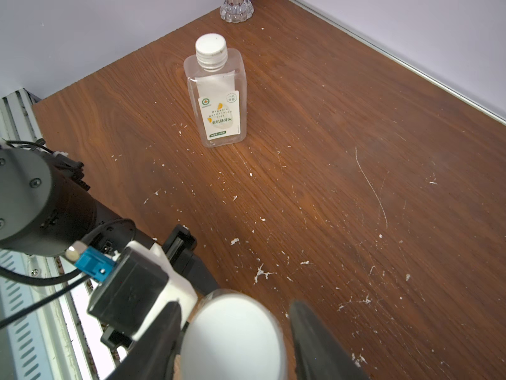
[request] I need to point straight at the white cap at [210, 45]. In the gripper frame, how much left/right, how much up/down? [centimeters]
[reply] left by 2.3; up by 12.2
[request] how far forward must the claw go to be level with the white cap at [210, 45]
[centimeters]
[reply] 25.6
